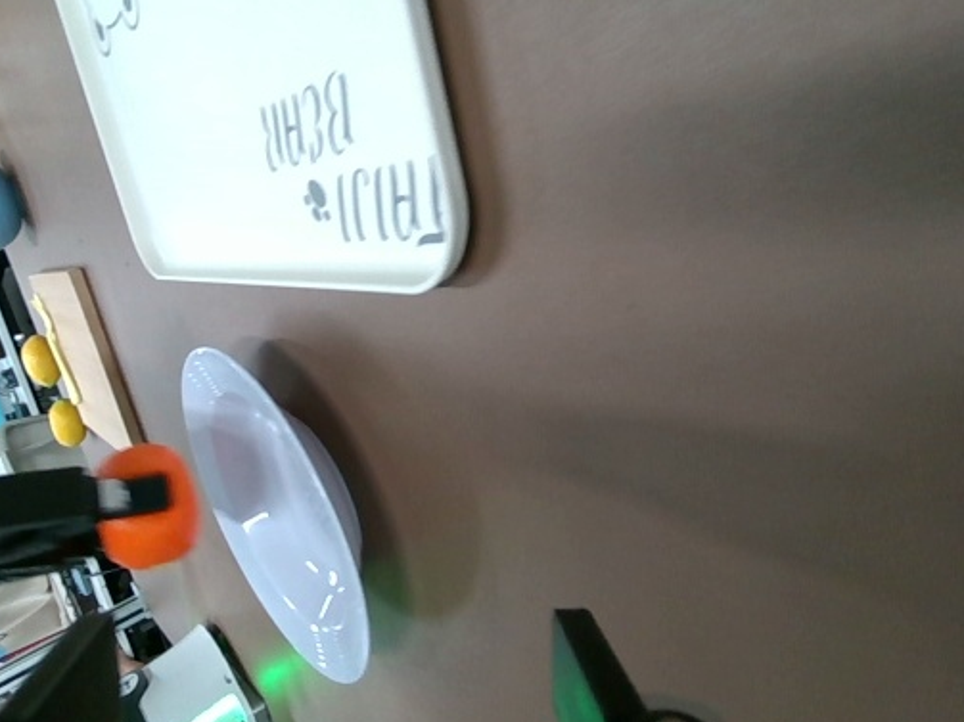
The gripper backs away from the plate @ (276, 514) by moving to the right.
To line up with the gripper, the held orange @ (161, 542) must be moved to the right in this image.
